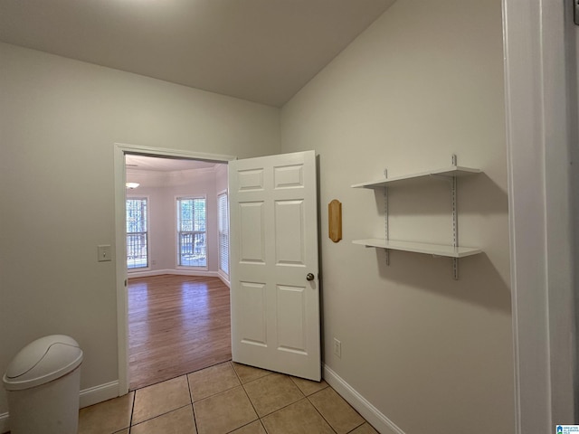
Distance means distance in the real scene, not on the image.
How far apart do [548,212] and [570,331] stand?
197 millimetres

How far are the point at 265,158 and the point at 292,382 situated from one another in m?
2.04

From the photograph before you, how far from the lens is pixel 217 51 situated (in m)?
1.91

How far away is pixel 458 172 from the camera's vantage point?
3.52 ft

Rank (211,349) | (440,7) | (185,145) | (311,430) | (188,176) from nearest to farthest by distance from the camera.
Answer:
(440,7) → (311,430) → (185,145) → (211,349) → (188,176)

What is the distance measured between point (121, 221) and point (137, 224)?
16.8 ft

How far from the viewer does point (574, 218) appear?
0.41 meters

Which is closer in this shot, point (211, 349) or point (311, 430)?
point (311, 430)

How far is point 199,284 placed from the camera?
563cm

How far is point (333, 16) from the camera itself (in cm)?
158

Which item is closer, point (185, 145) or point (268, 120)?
point (185, 145)

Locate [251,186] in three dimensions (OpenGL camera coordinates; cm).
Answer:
(-38, 30, -242)

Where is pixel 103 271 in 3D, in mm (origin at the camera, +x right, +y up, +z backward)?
(-1522, -448, -2018)

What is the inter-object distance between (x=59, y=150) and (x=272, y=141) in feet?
6.14

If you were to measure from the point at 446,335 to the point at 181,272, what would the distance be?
21.3 ft

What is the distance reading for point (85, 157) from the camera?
6.48 feet

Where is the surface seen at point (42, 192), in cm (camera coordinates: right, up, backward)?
(-185, 19, -185)

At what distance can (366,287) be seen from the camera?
5.74 feet

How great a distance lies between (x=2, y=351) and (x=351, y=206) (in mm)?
2670

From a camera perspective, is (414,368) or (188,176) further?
(188,176)

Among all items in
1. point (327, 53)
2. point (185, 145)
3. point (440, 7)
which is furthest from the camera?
point (185, 145)

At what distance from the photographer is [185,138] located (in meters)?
2.35

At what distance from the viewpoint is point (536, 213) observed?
0.44 m
